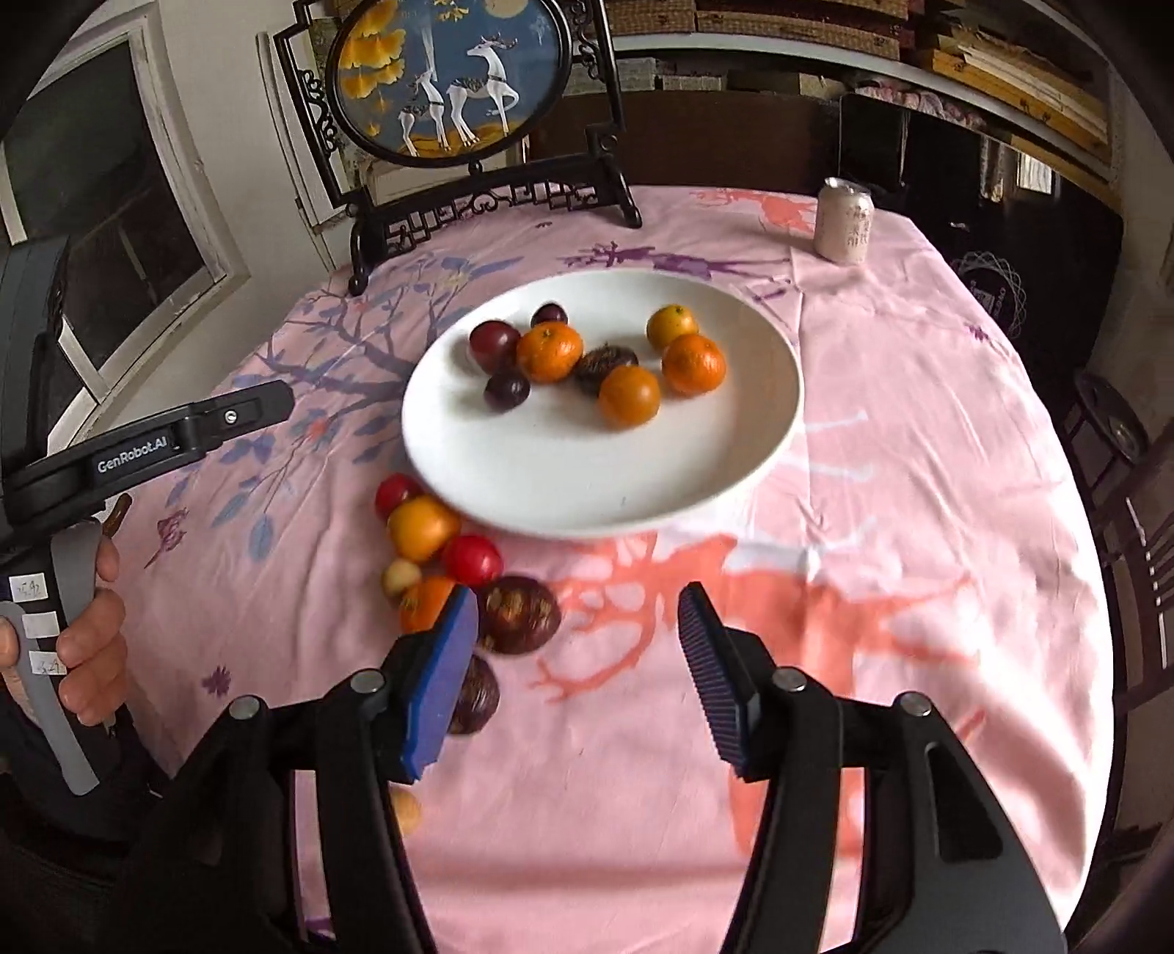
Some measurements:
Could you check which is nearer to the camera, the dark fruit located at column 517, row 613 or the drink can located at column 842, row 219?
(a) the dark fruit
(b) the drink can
a
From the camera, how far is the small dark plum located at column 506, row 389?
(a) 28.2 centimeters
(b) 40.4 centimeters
a
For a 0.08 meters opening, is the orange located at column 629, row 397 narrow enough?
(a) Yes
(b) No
a
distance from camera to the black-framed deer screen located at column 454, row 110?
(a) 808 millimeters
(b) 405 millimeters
b
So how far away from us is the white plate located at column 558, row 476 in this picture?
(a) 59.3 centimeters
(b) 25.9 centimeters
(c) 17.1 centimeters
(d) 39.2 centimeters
b
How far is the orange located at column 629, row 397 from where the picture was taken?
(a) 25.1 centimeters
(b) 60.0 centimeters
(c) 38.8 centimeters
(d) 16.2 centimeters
a
